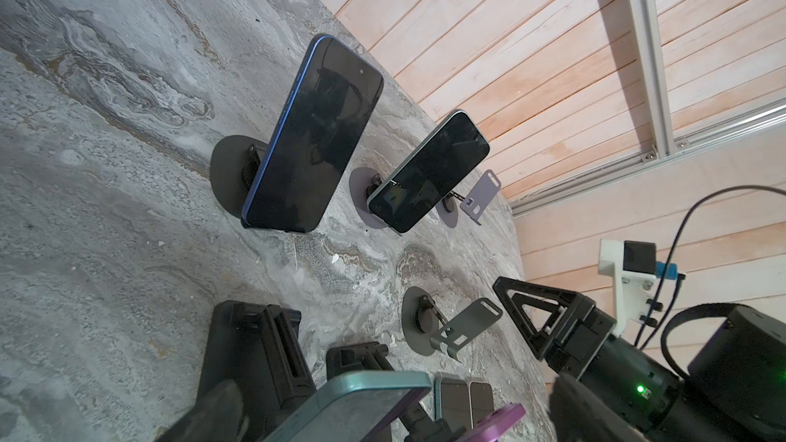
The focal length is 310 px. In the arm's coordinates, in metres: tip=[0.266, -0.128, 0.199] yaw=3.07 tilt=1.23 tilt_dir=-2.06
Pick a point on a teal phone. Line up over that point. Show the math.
Teal phone: at (334, 421)
Where the gripper would land: (175, 411)
Gap right in the picture ≈ 0.029 m
Gap up in the picture ≈ -0.006 m
Picture right, in the arm's axes = (cos(yaw), sin(yaw)) = (cos(3.07), sin(3.07)) = (-0.997, 0.072)
Picture up, in the arm's axes = (-sin(yaw), cos(yaw)) = (-0.072, -0.997)
Move = gap right × picture right + gap up × picture up = 0.029 × (-0.997, 0.072) + (-0.006) × (-0.072, -0.997) = (-0.028, 0.008) m
Target = tip + move = (0.266, -0.128) + (-0.028, 0.008) = (0.238, -0.120) m
Distance to move = √((-0.028)² + 0.008²) = 0.029 m
Lined up before moving (within 0.02 m)? 0.029 ≥ 0.02, so no
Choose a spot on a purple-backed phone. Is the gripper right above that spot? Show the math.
Purple-backed phone: at (486, 434)
Where the gripper would land: (175, 411)
Gap right in the picture ≈ 0.131 m
Gap up in the picture ≈ -0.013 m
Picture right, in the arm's axes = (cos(yaw), sin(yaw)) = (cos(3.07), sin(3.07)) = (-0.997, 0.072)
Picture up, in the arm's axes = (-sin(yaw), cos(yaw)) = (-0.072, -0.997)
Move = gap right × picture right + gap up × picture up = 0.131 × (-0.997, 0.072) + (-0.013) × (-0.072, -0.997) = (-0.130, 0.022) m
Target = tip + move = (0.266, -0.128) + (-0.130, 0.022) = (0.136, -0.106) m
Distance to move = √((-0.130)² + 0.022²) = 0.132 m
Lined up (within 0.02 m)? 0.132 ≥ 0.02, so no
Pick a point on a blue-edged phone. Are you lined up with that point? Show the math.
Blue-edged phone: at (314, 134)
Where the gripper would land: (175, 411)
Gap right in the picture ≈ 0.007 m
Gap up in the picture ≈ 0.165 m
Picture right, in the arm's axes = (cos(yaw), sin(yaw)) = (cos(3.07), sin(3.07)) = (-0.997, 0.072)
Picture up, in the arm's axes = (-sin(yaw), cos(yaw)) = (-0.072, -0.997)
Move = gap right × picture right + gap up × picture up = 0.007 × (-0.997, 0.072) + 0.165 × (-0.072, -0.997) = (-0.019, -0.164) m
Target = tip + move = (0.266, -0.128) + (-0.019, -0.164) = (0.247, -0.292) m
Distance to move = √((-0.019)² + (-0.164)²) = 0.165 m
Lined up (within 0.02 m)? 0.165 ≥ 0.02, so no
